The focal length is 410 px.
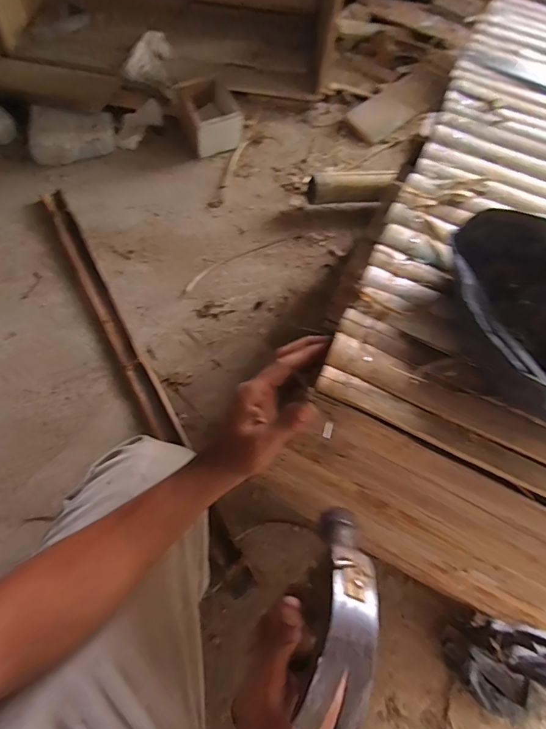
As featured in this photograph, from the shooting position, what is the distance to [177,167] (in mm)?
1054

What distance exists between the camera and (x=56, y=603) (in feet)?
1.081

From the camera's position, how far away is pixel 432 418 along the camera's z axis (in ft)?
1.081

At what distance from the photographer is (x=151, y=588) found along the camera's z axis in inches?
15.81

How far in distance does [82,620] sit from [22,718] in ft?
0.303

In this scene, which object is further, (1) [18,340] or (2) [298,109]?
(2) [298,109]

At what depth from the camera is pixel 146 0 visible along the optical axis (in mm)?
1239

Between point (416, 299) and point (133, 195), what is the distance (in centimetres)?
86.9

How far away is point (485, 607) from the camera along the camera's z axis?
63.5cm

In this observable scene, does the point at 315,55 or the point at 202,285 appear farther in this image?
the point at 315,55

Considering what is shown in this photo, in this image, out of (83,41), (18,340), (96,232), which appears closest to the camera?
(18,340)

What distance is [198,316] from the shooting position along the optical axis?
2.819ft

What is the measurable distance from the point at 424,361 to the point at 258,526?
47.4 centimetres

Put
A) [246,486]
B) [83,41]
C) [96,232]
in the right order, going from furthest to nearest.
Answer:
[83,41]
[96,232]
[246,486]

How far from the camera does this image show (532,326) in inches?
14.39

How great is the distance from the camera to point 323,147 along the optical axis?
3.698 ft

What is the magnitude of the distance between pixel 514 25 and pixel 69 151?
37.27 inches

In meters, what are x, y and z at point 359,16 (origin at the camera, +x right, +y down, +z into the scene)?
(0.277, -1.132, 1.306)

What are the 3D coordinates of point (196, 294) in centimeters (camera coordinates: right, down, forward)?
(-16.7, -15.3, 88.1)

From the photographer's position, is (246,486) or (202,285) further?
(202,285)

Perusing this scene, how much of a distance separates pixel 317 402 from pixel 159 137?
1031 mm

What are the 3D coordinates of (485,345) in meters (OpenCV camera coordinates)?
(0.170, -0.017, 0.345)

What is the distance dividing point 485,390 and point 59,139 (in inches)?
44.94
